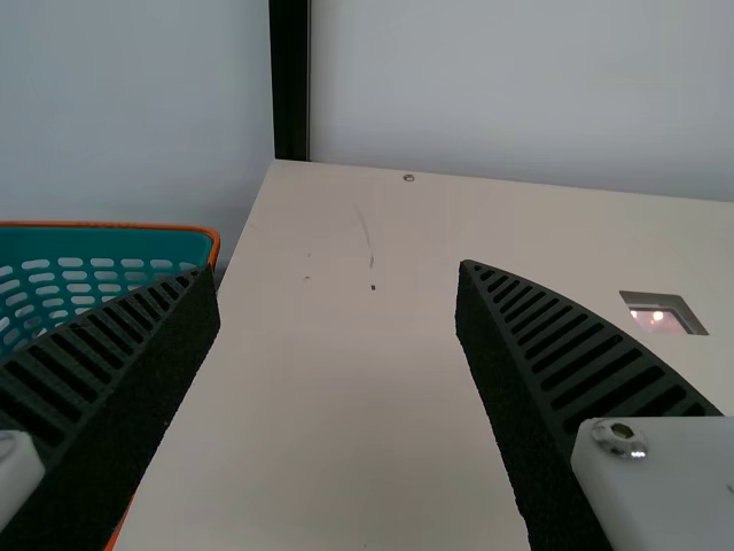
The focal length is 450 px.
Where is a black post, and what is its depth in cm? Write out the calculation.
Pixel: (291, 82)
Opposite edges: (272, 80), (310, 80)
Size in pixels = 310 - 272 = 38 px
Real size: about 4.2 cm
Distance from the camera = focal length * real size / size in pixels = 450 * 4.2 / 38 = 49.7 cm
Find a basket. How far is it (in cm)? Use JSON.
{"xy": [115, 247], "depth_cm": 51.9}
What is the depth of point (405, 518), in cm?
24.8
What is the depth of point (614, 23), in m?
0.493
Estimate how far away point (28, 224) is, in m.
0.496
